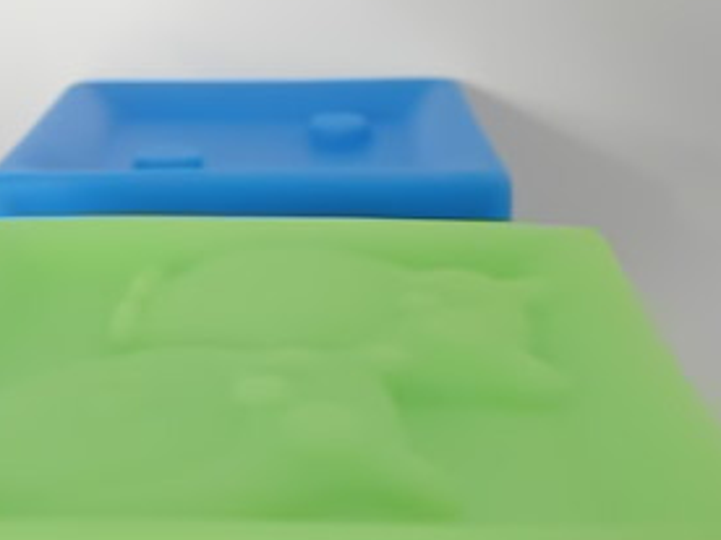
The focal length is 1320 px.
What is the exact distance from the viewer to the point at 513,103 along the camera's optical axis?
0.18 m

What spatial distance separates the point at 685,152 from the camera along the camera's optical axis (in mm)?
186

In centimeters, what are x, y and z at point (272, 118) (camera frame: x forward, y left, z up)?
(16.7, 1.1, 1.9)

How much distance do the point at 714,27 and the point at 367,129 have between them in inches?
2.09

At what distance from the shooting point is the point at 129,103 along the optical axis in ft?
0.56

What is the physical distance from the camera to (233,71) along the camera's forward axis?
180mm

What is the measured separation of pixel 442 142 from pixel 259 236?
0.181 ft

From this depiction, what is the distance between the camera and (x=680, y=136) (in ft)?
0.61

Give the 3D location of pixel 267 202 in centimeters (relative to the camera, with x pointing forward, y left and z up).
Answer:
(13.3, 0.9, 0.7)

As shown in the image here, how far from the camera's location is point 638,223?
0.19 m

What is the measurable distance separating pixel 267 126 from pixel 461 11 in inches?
1.34

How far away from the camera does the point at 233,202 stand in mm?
133

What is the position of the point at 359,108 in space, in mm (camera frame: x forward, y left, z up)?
(171, 0, 21)

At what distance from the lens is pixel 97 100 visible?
0.564ft

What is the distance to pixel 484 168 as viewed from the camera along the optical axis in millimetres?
136
